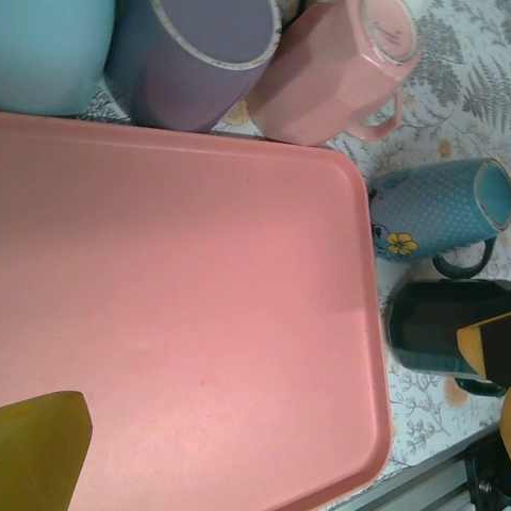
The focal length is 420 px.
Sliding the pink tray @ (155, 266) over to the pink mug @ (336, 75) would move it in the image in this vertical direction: up.
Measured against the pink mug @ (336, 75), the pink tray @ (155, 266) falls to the left in the image.
